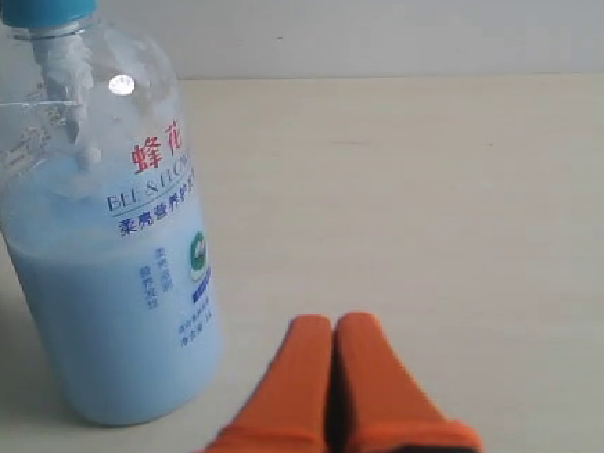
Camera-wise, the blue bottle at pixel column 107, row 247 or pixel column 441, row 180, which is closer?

blue bottle at pixel column 107, row 247

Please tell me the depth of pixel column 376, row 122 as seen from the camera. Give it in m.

0.597

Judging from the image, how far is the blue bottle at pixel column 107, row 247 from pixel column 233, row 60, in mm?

439

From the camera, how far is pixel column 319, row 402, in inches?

3.5

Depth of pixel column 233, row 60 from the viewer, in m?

0.689

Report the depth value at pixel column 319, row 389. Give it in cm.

9.2

